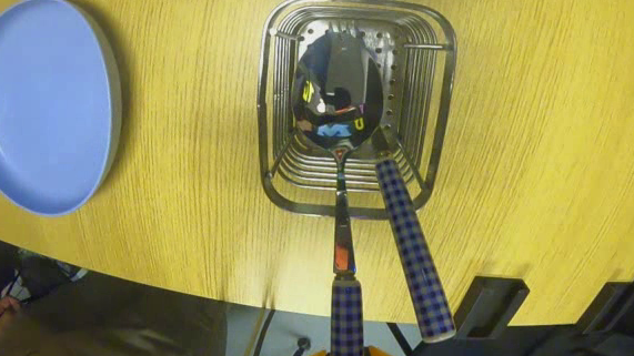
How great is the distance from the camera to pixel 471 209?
0.273 metres

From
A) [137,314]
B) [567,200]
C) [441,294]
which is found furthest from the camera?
[137,314]

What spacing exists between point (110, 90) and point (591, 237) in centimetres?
43.1

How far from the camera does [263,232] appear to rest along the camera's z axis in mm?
292

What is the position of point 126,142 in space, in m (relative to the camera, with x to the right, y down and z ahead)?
(-0.154, -0.036, 0.264)

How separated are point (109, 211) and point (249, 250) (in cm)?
13.7

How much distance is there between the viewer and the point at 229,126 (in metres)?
0.256

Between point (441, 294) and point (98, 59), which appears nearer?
point (441, 294)

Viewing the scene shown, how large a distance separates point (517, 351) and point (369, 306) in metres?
0.623

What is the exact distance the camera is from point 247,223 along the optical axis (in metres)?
0.289

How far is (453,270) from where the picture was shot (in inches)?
11.81

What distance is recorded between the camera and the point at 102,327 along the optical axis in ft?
1.261

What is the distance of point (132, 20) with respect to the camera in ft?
0.731

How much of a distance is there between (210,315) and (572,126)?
538 mm

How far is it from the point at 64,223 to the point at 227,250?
0.179 meters

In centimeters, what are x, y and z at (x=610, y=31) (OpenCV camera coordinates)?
(22.6, -14.5, 19.7)

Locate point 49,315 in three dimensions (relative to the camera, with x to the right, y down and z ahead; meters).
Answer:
(-0.379, 0.201, 0.368)

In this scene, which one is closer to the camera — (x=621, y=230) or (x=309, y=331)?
(x=621, y=230)

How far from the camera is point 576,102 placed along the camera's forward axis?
0.745ft

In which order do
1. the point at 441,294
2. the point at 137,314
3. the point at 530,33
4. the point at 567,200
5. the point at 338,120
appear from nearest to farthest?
the point at 441,294 → the point at 338,120 → the point at 530,33 → the point at 567,200 → the point at 137,314

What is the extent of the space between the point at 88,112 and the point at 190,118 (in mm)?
92

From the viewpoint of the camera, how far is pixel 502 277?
0.302m

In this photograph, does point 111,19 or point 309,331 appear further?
point 309,331
